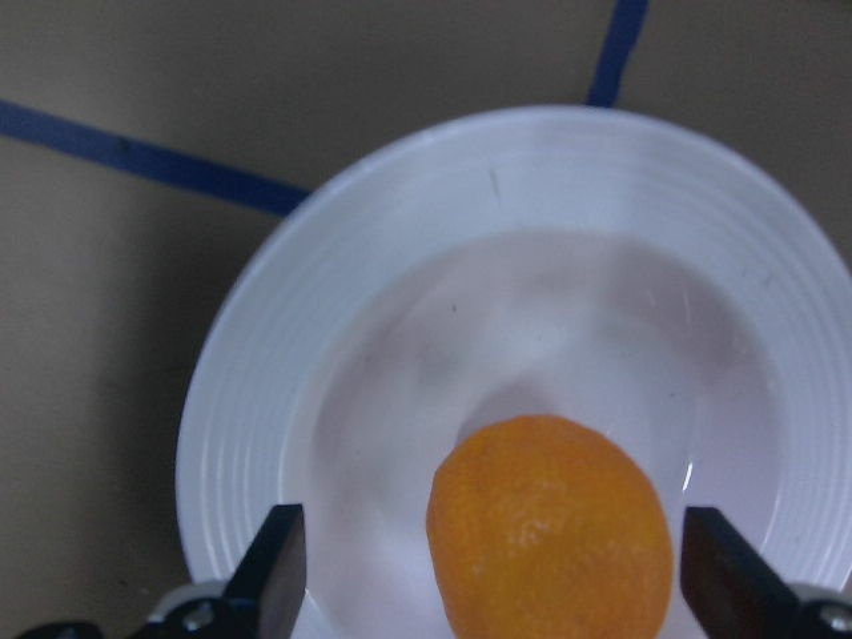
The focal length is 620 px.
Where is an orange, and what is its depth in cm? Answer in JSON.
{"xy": [553, 531], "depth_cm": 16.1}
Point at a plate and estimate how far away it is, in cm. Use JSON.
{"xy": [268, 400], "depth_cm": 18.6}
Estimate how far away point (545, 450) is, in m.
0.18
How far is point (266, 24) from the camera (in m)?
0.19
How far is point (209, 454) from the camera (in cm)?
18.2
